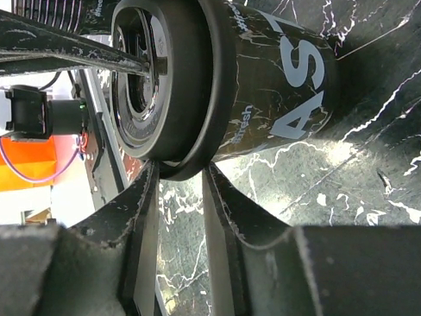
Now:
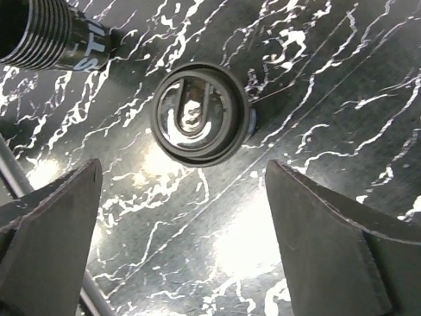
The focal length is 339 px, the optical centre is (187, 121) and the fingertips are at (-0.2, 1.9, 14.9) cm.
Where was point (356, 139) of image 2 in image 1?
out of view
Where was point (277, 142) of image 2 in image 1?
[365, 145]
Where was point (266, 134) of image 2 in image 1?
[346, 128]
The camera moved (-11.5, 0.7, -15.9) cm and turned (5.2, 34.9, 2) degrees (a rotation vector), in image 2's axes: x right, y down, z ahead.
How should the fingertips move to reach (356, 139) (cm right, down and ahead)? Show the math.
Same point in image 1: out of view, so can't triangulate
Estimated depth ~ 31.8 cm
Right of the camera = (x - centre x) * depth / focal length = (356 - 187) * 31.8 / 339 = 15.9 cm
Down from the camera = (y - centre y) * depth / focal length = (139 - 121) * 31.8 / 339 = 1.7 cm
Offset = (right, down, depth) - fingertips = (15.9, 1.7, 31.8) - (-0.2, 1.9, 14.9) = (16.1, -0.2, 16.9) cm
Between the fingers? no
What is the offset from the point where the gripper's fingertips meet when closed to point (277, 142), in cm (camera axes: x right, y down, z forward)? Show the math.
Same point in image 1: (365, 145)
Lens distortion: small
Corrected for the turn = (365, 145) rotated by (-5.2, -34.9, -2) degrees = (146, 171)
Disparity in x = 146 - 277 = -131 px
Pixels from centre = 146 - 187 = -41 px
Depth = (focal length * move right - pixels from centre * move ahead) / disparity = (339 * (-11.5) - (-41) * (-15.9)) / (-131) = (-3898.5 - 651.9) / (-131) = -4550.4 / (-131) = 34.7 cm
Right of the camera = (x - centre x) * depth / focal length = (277 - 187) * 34.7 / 339 = 9.2 cm
Down from the camera = (y - centre y) * depth / focal length = (142 - 121) * 34.7 / 339 = 2.1 cm
Offset = (right, down, depth) - fingertips = (9.2, 2.1, 34.7) - (-0.2, 1.9, 14.9) = (9.4, 0.2, 19.8) cm
Between the fingers? no
